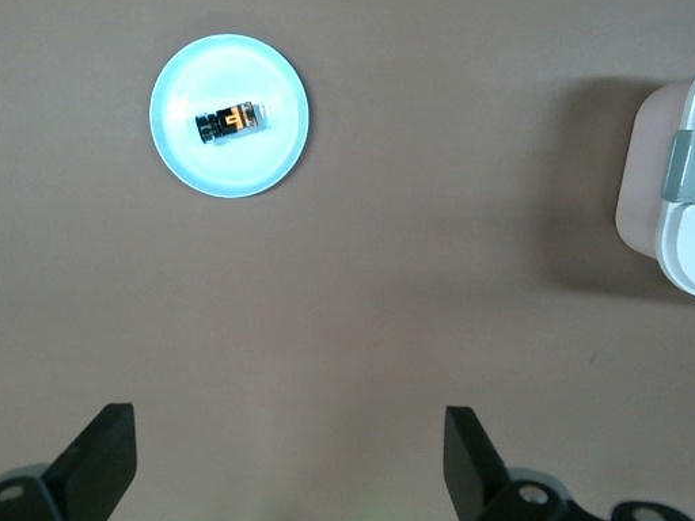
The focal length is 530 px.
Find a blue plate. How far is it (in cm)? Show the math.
Location: (224, 71)
Opposite edges: (228, 34), (228, 197)
Size in the image = 197 - 34 = 163 px
Physical size ~ 18.6 cm
Depth = focal length * physical size / size in the image = 530 * 18.6 / 163 = 60.5 cm
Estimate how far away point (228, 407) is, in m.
0.688
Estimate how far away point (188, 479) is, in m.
0.708
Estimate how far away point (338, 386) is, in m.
0.677
